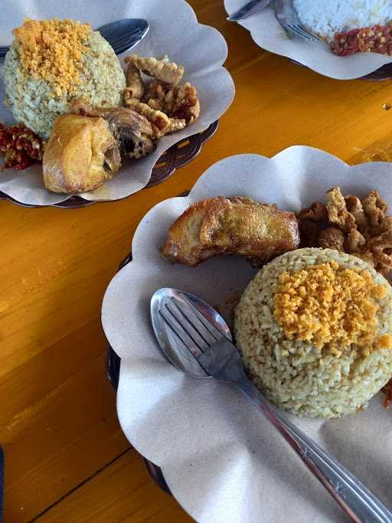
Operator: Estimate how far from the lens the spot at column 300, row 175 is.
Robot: 51.7 centimeters
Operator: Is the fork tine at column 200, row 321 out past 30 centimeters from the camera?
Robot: yep
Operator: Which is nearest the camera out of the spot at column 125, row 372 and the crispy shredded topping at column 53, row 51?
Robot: the spot at column 125, row 372
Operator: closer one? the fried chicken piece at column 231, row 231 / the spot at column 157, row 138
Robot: the fried chicken piece at column 231, row 231
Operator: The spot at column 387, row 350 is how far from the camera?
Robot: 44.0 centimeters
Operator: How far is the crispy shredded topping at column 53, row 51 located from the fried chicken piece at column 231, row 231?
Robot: 20.1 centimeters
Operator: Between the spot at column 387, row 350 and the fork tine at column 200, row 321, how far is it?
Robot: 11.7 centimeters
